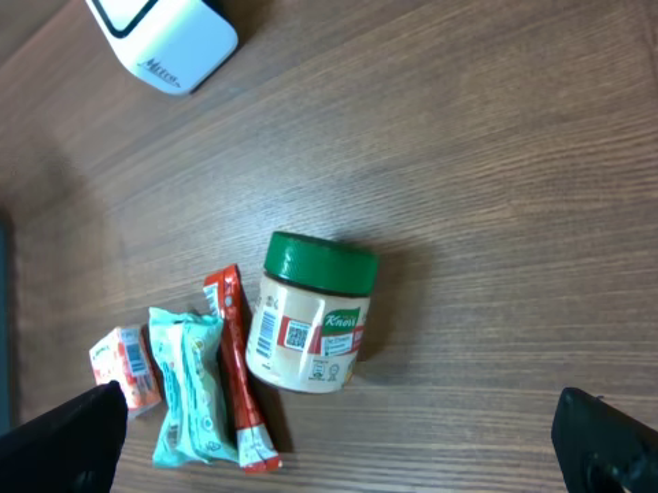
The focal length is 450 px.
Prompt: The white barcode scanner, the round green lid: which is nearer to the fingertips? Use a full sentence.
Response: Looking at the white barcode scanner and the round green lid, the one closer to the robot's fingers is the round green lid.

